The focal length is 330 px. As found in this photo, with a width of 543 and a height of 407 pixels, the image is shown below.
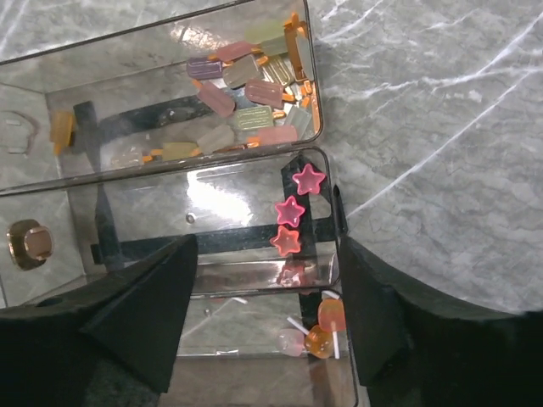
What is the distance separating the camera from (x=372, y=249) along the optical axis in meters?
0.236

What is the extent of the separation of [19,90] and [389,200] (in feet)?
0.950

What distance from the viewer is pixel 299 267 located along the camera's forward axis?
0.245 metres

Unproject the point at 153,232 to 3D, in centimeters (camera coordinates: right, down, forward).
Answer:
(-10.1, 2.5, 27.0)

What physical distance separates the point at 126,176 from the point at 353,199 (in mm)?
177

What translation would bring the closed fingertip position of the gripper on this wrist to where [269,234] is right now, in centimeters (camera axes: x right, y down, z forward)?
(-0.1, 0.6, 10.0)

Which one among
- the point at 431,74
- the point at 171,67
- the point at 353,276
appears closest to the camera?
the point at 353,276

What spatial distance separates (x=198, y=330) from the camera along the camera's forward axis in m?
0.274

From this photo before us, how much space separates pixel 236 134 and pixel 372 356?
0.184m

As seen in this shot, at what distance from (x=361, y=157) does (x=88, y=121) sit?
215 millimetres

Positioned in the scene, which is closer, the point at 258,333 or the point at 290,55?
the point at 290,55

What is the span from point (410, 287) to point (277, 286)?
172 millimetres

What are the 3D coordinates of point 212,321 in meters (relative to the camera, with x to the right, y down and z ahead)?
(-0.053, 0.098, 0.271)

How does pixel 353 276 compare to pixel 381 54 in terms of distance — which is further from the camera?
pixel 381 54

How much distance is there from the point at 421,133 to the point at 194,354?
0.808 feet

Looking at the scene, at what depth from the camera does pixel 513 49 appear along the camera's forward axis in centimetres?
20.1

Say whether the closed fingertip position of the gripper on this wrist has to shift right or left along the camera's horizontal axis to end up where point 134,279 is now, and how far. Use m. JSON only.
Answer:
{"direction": "left", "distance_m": 0.034}

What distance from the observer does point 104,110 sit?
10.30 inches

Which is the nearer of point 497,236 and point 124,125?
point 497,236

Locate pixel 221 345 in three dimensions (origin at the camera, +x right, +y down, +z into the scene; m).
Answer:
(-0.046, 0.118, 0.272)

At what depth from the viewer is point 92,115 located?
0.265m

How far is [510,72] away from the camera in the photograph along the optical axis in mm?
203

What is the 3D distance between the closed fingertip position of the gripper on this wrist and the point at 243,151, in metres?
0.097

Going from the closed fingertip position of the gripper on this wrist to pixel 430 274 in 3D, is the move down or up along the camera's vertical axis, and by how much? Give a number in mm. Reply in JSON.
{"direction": "down", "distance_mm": 32}

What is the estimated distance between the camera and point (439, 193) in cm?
22.2

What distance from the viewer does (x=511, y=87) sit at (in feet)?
0.671

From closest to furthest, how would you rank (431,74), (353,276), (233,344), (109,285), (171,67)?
(109,285)
(353,276)
(431,74)
(171,67)
(233,344)
